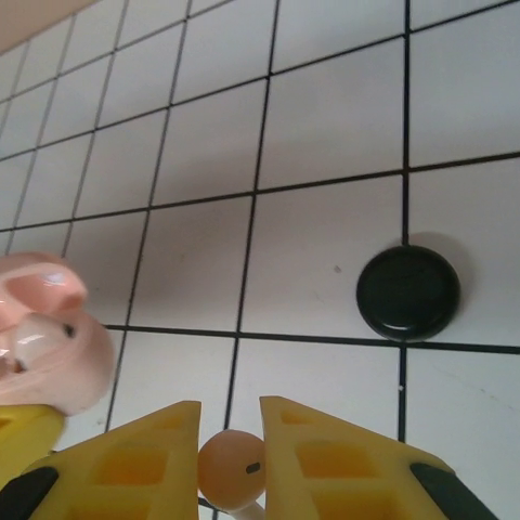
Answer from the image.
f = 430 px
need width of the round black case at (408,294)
around 4.9 centimetres
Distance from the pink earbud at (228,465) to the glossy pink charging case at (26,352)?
around 6.3 centimetres
